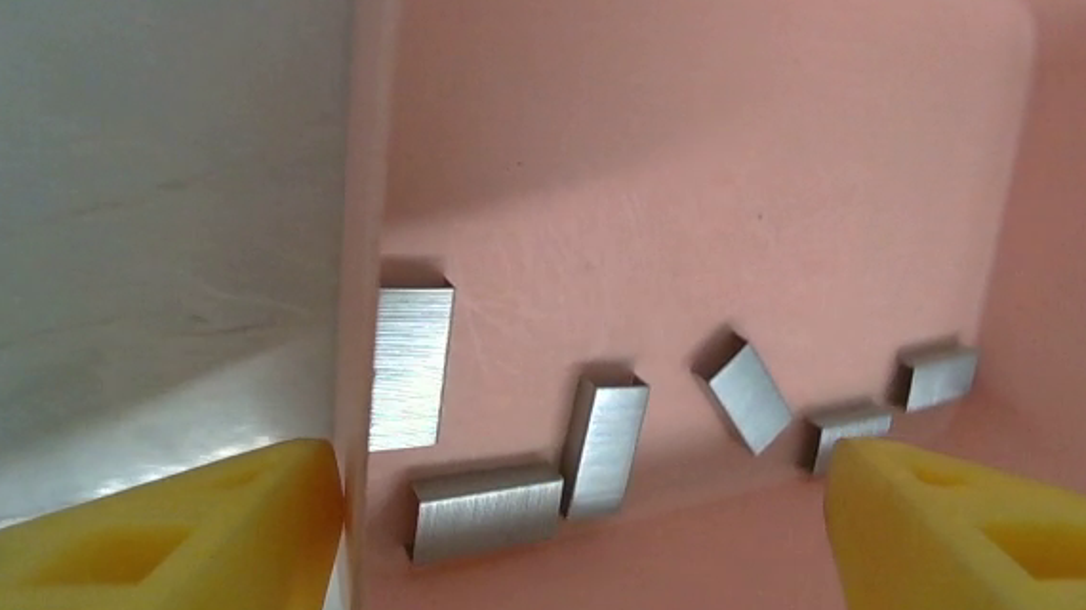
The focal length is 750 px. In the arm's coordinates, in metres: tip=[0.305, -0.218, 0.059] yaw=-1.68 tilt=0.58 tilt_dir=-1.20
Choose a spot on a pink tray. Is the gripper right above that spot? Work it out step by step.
Pink tray: at (761, 60)
Spot straight below the gripper: (465, 366)
Offset right in the image: about 0.060 m
Offset up in the image: about 0.050 m
Image right, in the arm's axes = (cos(yaw), sin(yaw)) = (cos(-1.68), sin(-1.68)) = (-0.109, -0.994)
Image up, in the arm's axes = (-sin(yaw), cos(yaw)) = (0.994, -0.109)
Move = offset right * image right + offset up * image up = 0.060 * (-0.109, -0.994) + 0.050 * (0.994, -0.109) = (0.043, -0.065) m
Target = tip + move = (0.305, -0.218) + (0.043, -0.065) = (0.348, -0.283) m
Distance to move = sqrt(0.043^2 + (-0.065)^2) = 0.078 m
Lined up (within 0.02 m)? 0.078 >= 0.02, so no
